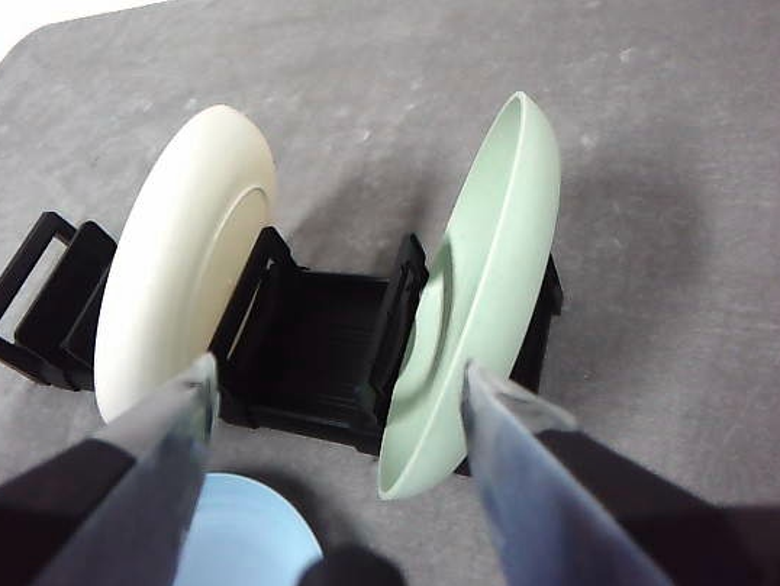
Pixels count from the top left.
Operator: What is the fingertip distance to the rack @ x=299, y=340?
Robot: 32.1 cm
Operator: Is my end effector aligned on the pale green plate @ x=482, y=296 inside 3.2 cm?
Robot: No
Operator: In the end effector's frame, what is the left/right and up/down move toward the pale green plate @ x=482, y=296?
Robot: Right: 4.8 cm, then down: 2.1 cm
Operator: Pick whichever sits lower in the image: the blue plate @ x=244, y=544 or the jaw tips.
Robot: The blue plate @ x=244, y=544
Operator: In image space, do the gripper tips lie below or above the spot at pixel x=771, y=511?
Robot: Above
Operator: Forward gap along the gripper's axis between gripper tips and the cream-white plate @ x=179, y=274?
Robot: 17.0 cm
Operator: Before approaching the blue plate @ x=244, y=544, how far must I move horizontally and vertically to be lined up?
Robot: Left: 5.6 cm, then down: 22.6 cm
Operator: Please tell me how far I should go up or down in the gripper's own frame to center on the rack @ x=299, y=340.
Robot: Down: 14.8 cm
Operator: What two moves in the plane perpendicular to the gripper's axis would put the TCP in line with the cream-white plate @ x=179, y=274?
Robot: Left: 7.6 cm, then down: 5.0 cm
